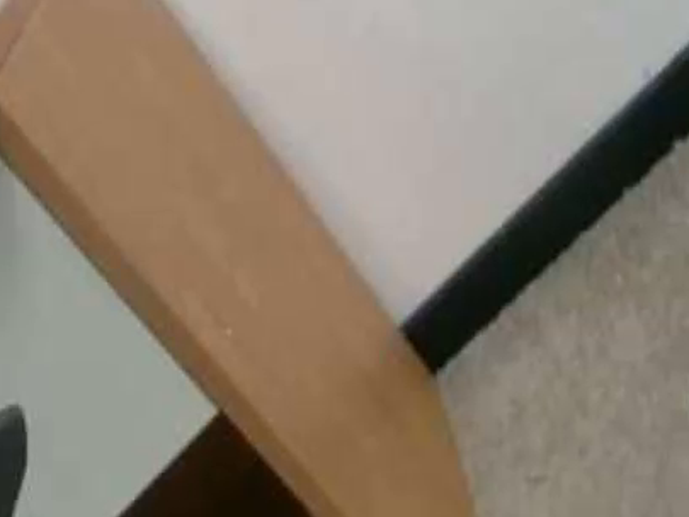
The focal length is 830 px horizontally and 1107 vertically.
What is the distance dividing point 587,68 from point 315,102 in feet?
0.76

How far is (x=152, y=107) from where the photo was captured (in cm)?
49.9

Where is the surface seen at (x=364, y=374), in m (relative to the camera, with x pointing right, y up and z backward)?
(0.014, -0.065, -0.609)

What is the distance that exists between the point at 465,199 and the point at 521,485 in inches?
7.92

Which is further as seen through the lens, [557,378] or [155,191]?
[557,378]

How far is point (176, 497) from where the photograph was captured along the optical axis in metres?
0.80

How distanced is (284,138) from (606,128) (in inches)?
11.10

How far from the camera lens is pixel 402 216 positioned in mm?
749

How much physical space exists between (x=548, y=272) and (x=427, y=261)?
0.363 ft

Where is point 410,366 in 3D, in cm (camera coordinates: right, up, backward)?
(5.9, -7.3, -74.6)

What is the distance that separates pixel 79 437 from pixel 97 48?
0.17m

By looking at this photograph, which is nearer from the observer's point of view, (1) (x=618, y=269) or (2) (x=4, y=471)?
(2) (x=4, y=471)

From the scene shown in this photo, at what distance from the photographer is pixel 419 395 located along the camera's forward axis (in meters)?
0.71

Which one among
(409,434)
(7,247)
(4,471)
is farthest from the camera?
(409,434)

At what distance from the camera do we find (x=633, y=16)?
710mm

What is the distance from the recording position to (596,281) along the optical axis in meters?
0.72

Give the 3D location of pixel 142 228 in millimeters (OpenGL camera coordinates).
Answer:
(-98, 11, -401)

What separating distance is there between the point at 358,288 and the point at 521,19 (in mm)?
215

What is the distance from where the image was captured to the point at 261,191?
61.5 centimetres

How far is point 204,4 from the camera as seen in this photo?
655 mm

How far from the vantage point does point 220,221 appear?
1.642 ft

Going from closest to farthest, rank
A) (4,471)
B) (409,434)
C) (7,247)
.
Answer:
(4,471) → (7,247) → (409,434)
